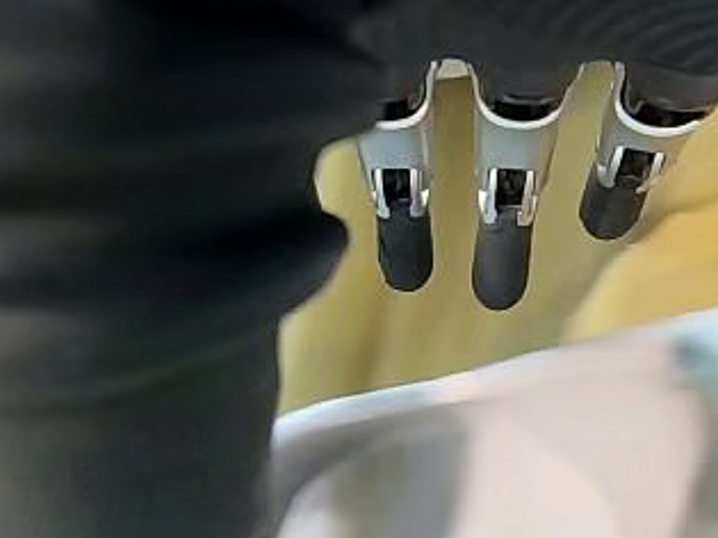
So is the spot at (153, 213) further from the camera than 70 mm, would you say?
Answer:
nope
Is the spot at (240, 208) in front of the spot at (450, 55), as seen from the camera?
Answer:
yep
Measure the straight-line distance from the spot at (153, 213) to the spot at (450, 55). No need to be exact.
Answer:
Best guess: 40 mm.
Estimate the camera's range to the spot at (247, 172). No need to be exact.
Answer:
Approximately 51 mm.
